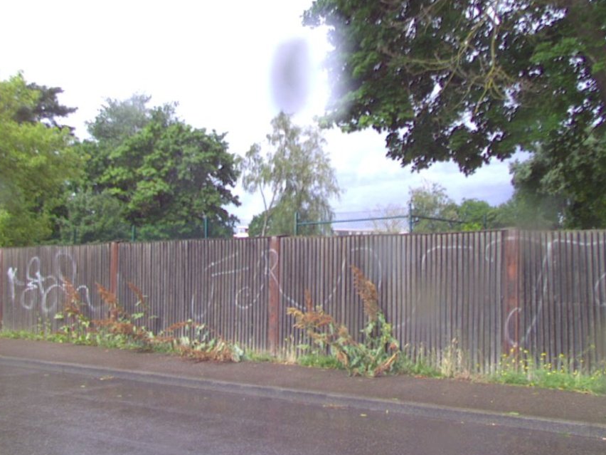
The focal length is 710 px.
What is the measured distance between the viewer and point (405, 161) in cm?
1943

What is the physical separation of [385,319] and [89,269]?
688 cm

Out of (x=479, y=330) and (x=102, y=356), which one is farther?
(x=102, y=356)

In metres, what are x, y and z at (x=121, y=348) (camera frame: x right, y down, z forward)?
(-3.50, 2.26, 13.39)

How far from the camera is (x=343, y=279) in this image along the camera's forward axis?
11431 mm

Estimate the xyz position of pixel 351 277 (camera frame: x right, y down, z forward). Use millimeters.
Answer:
(759, 772, 11322)

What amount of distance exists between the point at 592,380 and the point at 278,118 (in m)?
72.7

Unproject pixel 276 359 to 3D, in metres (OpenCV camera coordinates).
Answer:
(-0.45, 2.15, 11.79)

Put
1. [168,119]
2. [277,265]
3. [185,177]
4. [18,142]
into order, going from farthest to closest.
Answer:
[168,119]
[185,177]
[18,142]
[277,265]

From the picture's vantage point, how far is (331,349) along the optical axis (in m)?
11.4

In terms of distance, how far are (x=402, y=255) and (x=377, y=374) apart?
6.17 ft

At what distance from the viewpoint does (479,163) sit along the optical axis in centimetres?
1877

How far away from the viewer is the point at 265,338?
12132 mm

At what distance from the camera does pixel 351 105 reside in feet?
56.5

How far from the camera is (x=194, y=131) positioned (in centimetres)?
6862

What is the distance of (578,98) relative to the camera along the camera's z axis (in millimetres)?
17575

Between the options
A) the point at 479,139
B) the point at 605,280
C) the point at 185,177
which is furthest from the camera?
the point at 185,177

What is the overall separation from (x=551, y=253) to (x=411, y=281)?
80.8 inches

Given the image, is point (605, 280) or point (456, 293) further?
point (456, 293)

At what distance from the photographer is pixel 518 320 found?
9977 mm

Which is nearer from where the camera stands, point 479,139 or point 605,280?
point 605,280

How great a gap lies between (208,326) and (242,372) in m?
2.46

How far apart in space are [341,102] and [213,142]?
56343 mm
